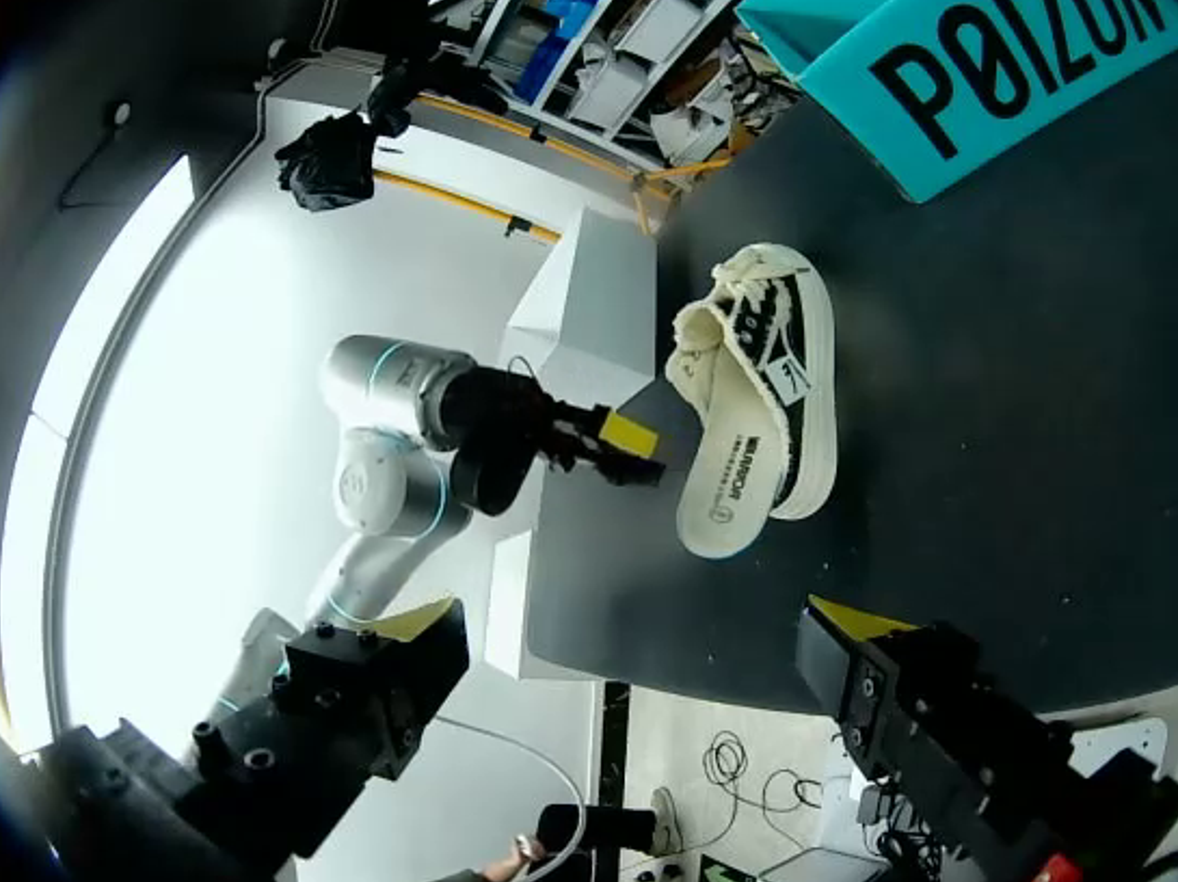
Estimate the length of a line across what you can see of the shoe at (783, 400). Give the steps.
True span: about 11.6 cm
Edge pixels: (689, 402), (836, 399)
Span in the image = sqrt((836 - 689)^2 + (402 - 399)^2) = 147 px
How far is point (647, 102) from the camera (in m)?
2.09
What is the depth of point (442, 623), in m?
0.09
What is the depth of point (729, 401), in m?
0.33
